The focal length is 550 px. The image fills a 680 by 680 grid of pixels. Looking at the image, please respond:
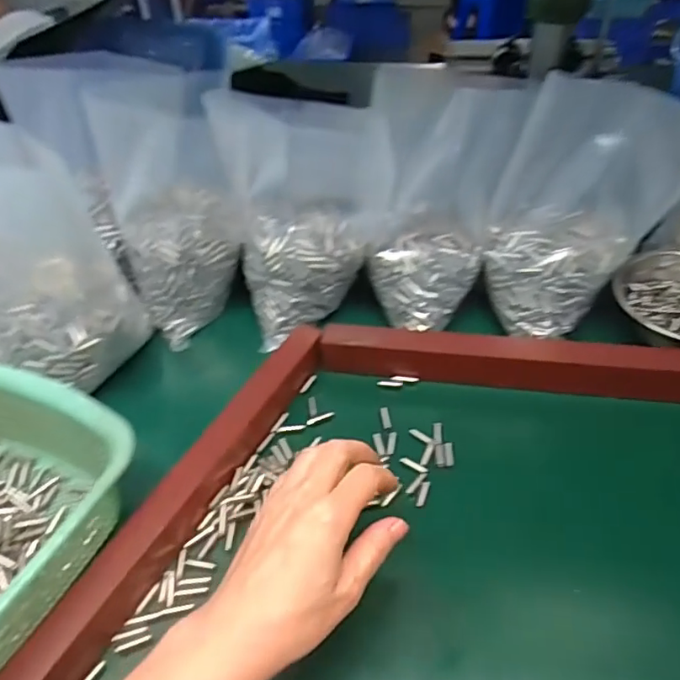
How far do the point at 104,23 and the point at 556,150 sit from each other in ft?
2.08

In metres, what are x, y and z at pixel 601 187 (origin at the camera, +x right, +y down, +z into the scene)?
(0.212, -0.124, 0.448)

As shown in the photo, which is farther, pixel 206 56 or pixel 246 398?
pixel 206 56

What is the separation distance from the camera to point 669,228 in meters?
0.53

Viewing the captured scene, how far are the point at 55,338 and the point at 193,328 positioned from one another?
13.7 cm

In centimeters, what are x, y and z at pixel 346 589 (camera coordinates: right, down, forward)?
(0.3, 12.4, 27.4)

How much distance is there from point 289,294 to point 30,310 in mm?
218

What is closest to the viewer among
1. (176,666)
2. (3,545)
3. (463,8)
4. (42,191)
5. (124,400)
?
(176,666)

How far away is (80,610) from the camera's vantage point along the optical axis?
0.33 m

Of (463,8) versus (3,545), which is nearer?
(3,545)

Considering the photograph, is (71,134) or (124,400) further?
(124,400)

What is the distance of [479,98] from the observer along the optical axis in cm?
41.6

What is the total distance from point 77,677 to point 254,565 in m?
0.15

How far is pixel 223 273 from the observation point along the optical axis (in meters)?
0.54

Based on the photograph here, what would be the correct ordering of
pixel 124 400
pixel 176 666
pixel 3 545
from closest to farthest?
1. pixel 176 666
2. pixel 3 545
3. pixel 124 400

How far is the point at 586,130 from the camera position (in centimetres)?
42.5

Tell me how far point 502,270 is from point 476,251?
31 mm

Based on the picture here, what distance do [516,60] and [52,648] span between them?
2.366 ft

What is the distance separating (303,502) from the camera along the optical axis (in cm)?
28.4

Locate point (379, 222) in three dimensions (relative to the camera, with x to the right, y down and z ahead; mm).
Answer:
(36, -105, 493)

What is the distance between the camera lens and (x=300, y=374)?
0.48 m

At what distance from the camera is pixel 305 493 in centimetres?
29.0

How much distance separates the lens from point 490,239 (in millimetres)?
503
